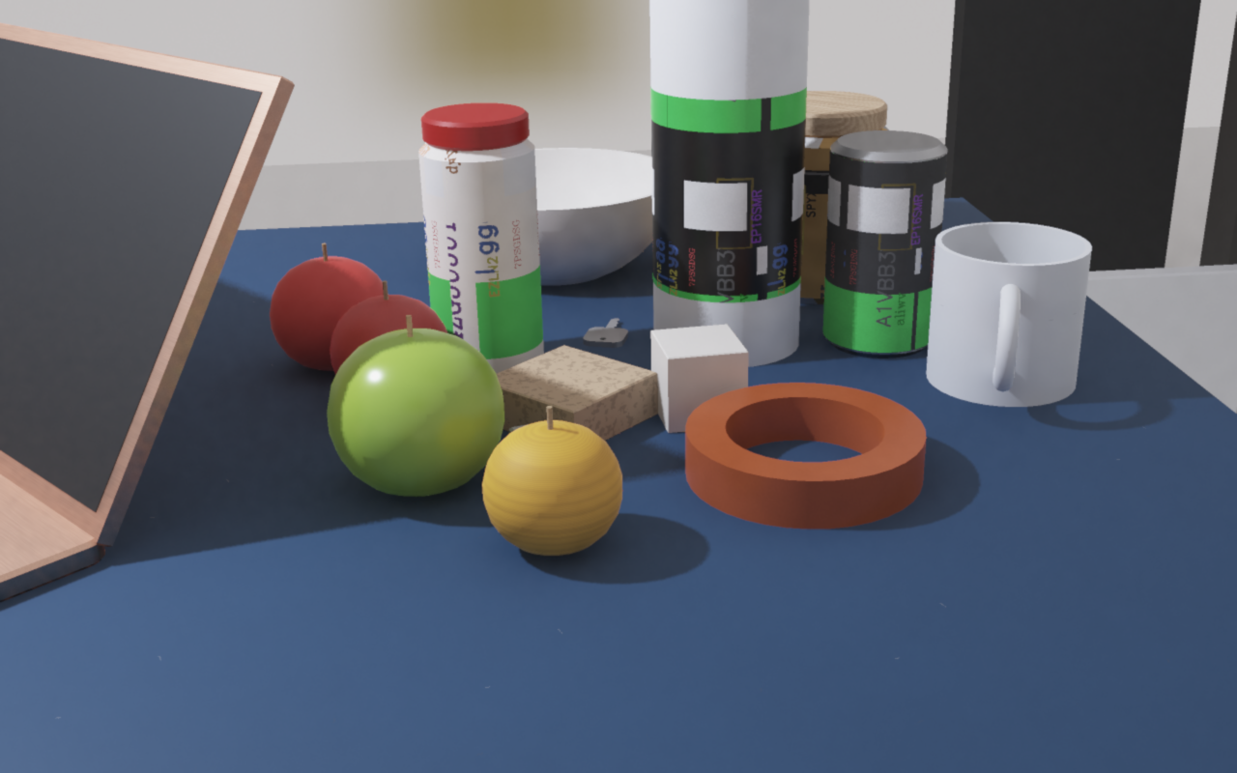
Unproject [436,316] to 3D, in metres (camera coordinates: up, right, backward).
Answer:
(0.038, -0.099, -0.745)

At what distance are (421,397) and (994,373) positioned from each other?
0.964 feet

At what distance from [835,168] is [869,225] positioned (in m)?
0.039

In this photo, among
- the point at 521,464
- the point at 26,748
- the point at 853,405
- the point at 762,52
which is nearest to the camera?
the point at 26,748

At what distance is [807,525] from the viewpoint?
61.6cm

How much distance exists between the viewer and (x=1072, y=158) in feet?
11.543

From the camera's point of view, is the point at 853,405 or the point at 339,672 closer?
the point at 339,672

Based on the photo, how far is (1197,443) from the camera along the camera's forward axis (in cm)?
69.1

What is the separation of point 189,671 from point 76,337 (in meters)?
0.203

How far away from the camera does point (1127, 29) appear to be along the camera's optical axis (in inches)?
134.00

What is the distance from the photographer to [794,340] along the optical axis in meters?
0.818

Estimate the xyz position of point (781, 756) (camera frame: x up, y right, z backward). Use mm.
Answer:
(-126, 56, -469)

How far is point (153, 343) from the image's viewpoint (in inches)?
23.98

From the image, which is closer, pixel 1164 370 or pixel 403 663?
pixel 403 663

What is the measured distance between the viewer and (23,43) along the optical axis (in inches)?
30.03

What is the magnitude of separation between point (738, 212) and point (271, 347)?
301 millimetres

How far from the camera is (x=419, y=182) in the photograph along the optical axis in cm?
494.7

